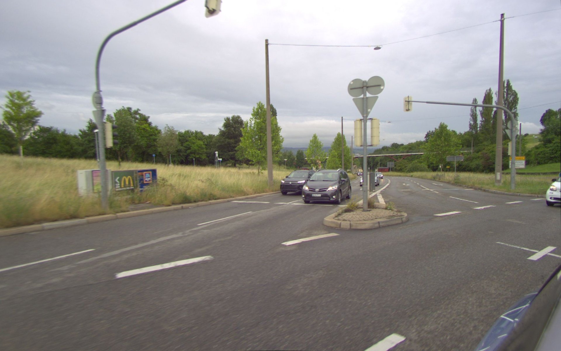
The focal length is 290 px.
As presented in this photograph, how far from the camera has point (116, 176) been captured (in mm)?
12757

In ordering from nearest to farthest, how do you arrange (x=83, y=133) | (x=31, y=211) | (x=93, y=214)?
(x=31, y=211), (x=93, y=214), (x=83, y=133)

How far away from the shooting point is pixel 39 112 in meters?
23.8

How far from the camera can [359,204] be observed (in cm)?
1042

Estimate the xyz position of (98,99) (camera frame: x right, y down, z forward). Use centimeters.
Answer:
(-610, -240, 993)

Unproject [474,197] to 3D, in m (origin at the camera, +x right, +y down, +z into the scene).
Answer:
(10.23, 1.26, 14.96)

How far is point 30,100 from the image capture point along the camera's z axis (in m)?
23.4

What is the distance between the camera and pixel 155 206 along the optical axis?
11453 mm

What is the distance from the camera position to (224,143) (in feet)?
256

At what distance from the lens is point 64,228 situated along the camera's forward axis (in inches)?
308

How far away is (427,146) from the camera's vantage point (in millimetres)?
60103

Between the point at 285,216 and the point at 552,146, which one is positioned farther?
the point at 552,146

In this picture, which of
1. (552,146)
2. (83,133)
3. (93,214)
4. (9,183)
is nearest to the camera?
(93,214)

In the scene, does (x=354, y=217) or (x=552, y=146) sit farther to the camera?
(x=552, y=146)

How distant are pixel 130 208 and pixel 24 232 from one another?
12.2 ft

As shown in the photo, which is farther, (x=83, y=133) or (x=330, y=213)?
(x=83, y=133)

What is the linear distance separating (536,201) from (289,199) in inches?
449

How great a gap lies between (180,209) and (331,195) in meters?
6.51

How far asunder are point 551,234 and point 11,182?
17.4 metres

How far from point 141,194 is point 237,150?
55.5m

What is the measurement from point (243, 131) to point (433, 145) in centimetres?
4518

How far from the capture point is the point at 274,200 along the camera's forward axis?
1501 centimetres

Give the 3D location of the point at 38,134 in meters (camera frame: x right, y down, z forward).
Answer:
(-44.14, -6.66, 53.73)
